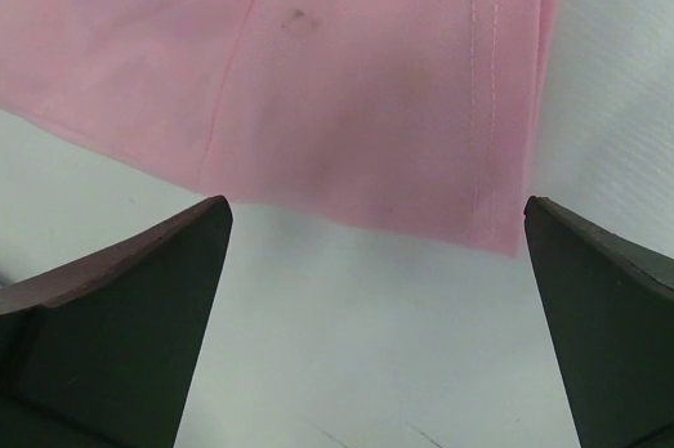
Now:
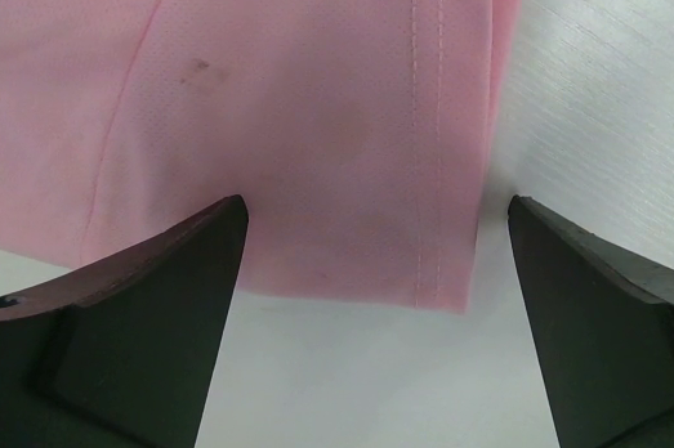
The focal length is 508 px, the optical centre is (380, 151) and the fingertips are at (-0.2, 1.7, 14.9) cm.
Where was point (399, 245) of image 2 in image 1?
[457, 185]
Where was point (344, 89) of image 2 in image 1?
[413, 42]
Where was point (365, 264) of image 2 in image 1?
[426, 200]
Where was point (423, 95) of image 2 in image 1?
[480, 44]
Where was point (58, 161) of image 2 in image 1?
[190, 98]
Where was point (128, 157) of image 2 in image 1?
[240, 94]
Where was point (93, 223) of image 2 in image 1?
[210, 151]
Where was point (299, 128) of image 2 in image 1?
[376, 73]
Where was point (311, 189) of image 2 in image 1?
[383, 127]
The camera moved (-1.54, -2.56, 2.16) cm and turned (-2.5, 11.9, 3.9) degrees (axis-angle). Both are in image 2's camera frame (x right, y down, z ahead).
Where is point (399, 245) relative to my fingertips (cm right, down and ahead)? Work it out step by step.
Match in image 1: (457, 185)
Lens distortion: small
Without the rotation = (457, 185) rotated by (2.5, -11.9, -3.9) degrees = (352, 161)
Disparity in y = 161 - 245 = -84 px
Pixels from centre = 161 - 151 = 10 px
Depth = (focal length * move down - pixels from centre * move ahead) / disparity = (508 * (-2.56) - 10 * 2.16) / (-84) = (-1300.48 - 21.6) / (-84) = -1322.08 / (-84) = 15.7 cm
Right of the camera = (x - centre x) * depth / focal length = (399 - 380) * 15.7 / 508 = 0.6 cm
Down from the camera = (y - centre y) * depth / focal length = (245 - 151) * 15.7 / 508 = 2.9 cm
From the fingertips = (right, down, depth) - fingertips = (0.6, 2.9, 15.7) - (-0.2, 1.7, 14.9) = (0.8, 1.2, 0.8) cm
Would closing now pinch that exact spot? maybe
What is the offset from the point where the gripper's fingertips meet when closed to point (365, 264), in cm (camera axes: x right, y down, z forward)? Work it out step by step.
Match in image 1: (426, 200)
Lens distortion: small
Without the rotation = (426, 200) rotated by (2.5, -11.9, -3.9) degrees = (323, 178)
Disparity in y = 178 - 264 = -86 px
Pixels from centre = 178 - 151 = 27 px
Depth = (focal length * move down - pixels from centre * move ahead) / disparity = (508 * (-2.56) - 27 * 2.16) / (-86) = (-1300.48 - 58.32) / (-86) = -1358.8 / (-86) = 15.8 cm
Right of the camera = (x - centre x) * depth / focal length = (365 - 380) * 15.8 / 508 = -0.5 cm
Down from the camera = (y - centre y) * depth / focal length = (264 - 151) * 15.8 / 508 = 3.5 cm
From the fingertips = (right, down, depth) - fingertips = (-0.5, 3.5, 15.8) - (-0.2, 1.7, 14.9) = (-0.3, 1.8, 0.9) cm
Would closing now pinch that exact spot? no
